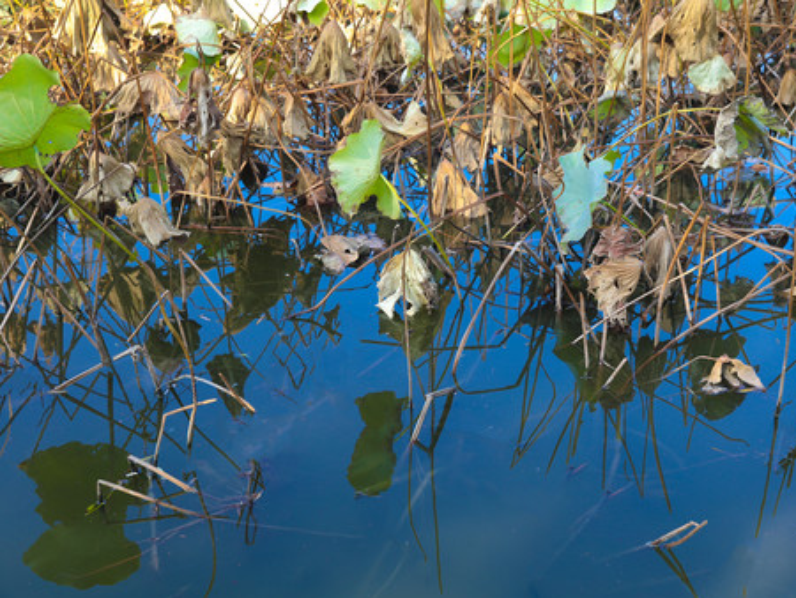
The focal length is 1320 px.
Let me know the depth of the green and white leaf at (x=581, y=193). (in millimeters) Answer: 3316 mm
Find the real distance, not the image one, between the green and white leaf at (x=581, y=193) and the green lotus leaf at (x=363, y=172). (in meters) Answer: 0.566 m
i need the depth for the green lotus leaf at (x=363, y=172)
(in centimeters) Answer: 340.1 cm
